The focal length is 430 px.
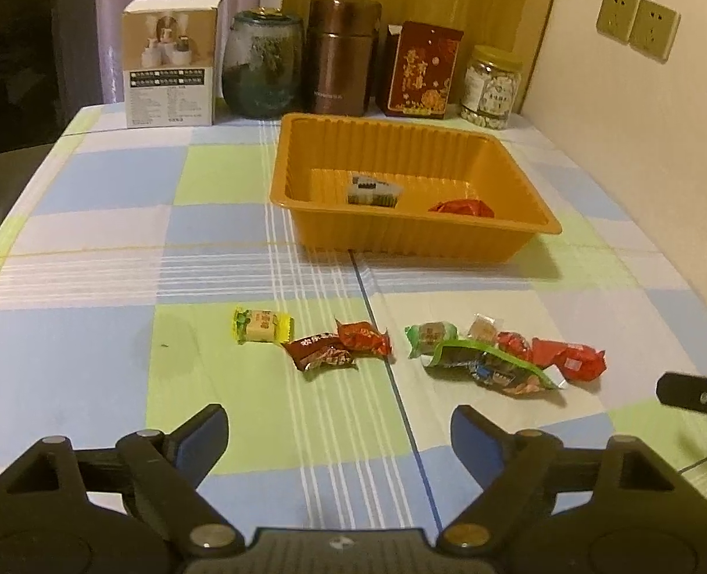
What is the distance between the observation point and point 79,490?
0.06m

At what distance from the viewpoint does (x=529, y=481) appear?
7.4cm

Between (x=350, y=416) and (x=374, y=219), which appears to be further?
(x=374, y=219)

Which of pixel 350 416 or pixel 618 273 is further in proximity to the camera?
pixel 618 273

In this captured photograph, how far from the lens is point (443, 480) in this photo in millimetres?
259

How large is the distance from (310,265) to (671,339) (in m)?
0.41

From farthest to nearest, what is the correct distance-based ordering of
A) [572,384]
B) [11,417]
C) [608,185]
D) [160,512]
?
[608,185]
[572,384]
[11,417]
[160,512]

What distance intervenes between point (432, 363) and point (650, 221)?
495mm

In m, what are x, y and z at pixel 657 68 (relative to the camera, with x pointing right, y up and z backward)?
(0.461, 0.337, -0.476)

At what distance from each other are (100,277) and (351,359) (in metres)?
0.23

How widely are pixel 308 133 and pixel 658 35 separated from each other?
0.55 meters

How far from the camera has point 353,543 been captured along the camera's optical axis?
0.188ft

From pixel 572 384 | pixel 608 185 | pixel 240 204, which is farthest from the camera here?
pixel 608 185

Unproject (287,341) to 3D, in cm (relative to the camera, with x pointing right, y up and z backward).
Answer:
(-4.9, -4.1, -32.2)

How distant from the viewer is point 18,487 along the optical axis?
6.2cm

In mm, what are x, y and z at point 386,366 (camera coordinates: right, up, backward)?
(25, -60, -325)

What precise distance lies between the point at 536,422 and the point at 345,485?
154mm

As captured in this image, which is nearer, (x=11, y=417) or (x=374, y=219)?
(x=11, y=417)

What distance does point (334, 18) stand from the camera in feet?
1.81

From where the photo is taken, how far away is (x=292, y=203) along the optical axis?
1.138 feet

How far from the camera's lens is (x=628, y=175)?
57.9 centimetres

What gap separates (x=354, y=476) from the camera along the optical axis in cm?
25.5

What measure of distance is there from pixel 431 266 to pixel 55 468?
1.232 feet
